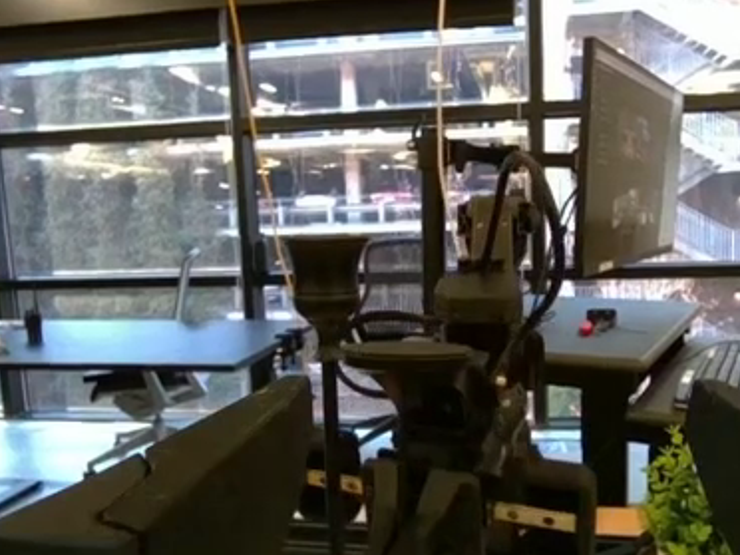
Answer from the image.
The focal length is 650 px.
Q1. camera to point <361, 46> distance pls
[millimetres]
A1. 3343 millimeters

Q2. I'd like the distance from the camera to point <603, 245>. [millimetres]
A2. 1058 millimeters

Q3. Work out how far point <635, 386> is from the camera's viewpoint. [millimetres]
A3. 974 millimeters

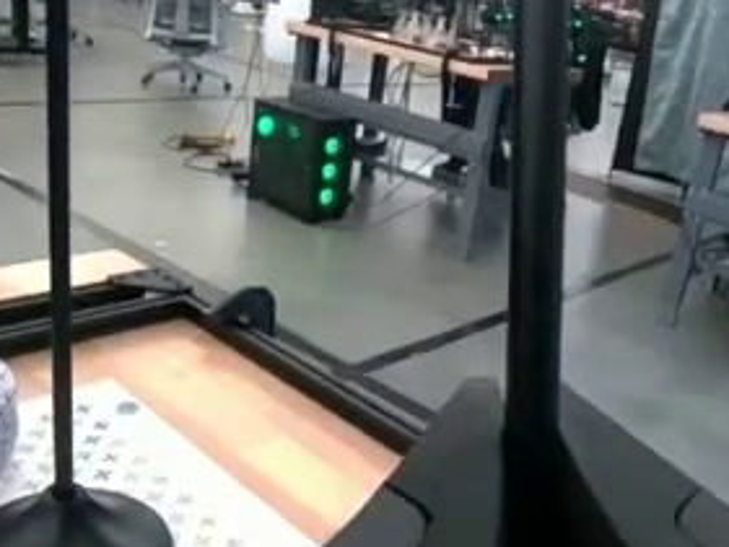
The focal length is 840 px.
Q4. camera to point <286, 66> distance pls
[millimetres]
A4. 4675 millimeters

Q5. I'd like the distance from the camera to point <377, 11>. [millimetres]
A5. 4108 millimeters

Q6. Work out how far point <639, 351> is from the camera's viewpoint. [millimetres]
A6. 2846 millimeters

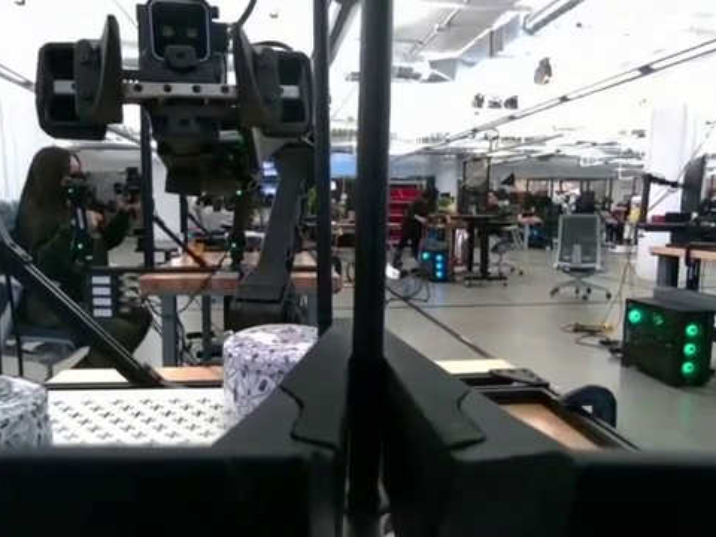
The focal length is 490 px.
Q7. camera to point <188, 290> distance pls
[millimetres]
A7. 1768 millimeters

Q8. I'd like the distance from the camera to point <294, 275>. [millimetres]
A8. 657 millimeters

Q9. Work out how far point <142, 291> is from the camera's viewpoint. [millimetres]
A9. 1761 millimeters

